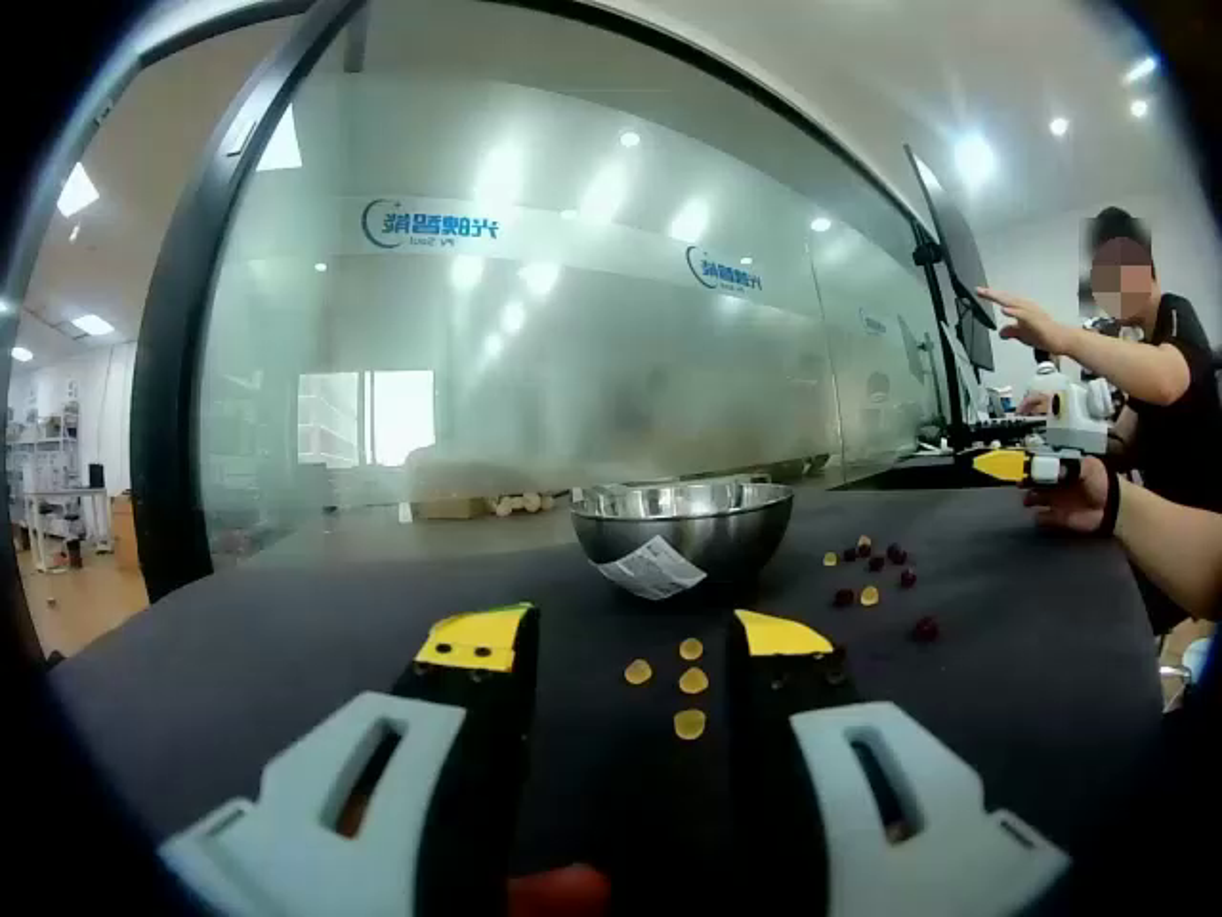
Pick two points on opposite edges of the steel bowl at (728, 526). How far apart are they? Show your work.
Actual size: about 16.6 cm
Edges: (575, 531), (783, 531)
Apparent size = 783 - 575 = 208 px
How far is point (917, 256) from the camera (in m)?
0.852
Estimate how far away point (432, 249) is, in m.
0.563
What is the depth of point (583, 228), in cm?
71.1
